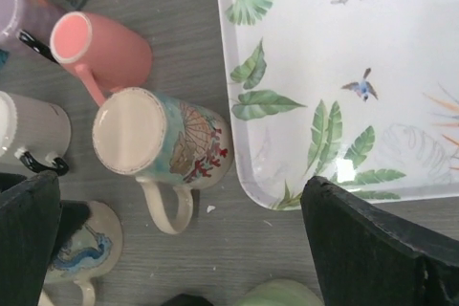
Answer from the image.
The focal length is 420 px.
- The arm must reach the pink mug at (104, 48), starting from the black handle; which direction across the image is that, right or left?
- Right
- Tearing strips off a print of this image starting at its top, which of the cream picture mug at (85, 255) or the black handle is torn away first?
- The black handle
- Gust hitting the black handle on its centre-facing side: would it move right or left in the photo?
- Left
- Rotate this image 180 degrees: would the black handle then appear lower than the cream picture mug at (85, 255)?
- Yes
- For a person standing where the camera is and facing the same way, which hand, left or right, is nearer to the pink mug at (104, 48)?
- Left
